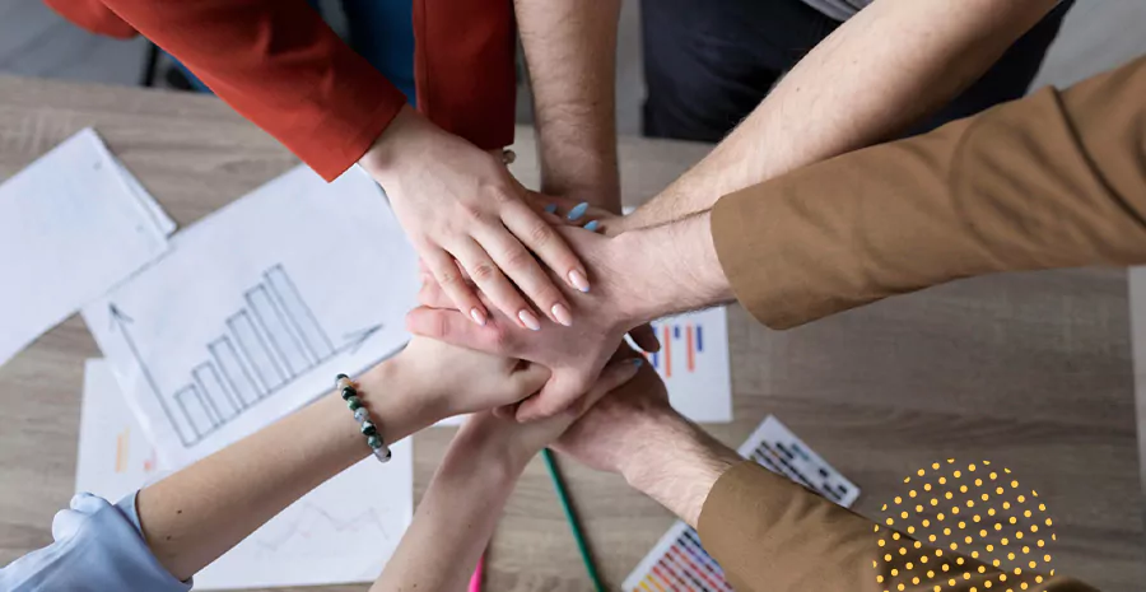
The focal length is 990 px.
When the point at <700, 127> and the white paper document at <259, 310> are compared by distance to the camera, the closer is the white paper document at <259, 310>.
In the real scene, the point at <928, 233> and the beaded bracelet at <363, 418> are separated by 40.2 cm, point to point.
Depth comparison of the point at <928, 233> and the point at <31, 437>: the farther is the point at <31, 437>.
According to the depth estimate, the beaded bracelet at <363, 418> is 71.3 cm from the camera.
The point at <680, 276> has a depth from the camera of 67.8 cm.
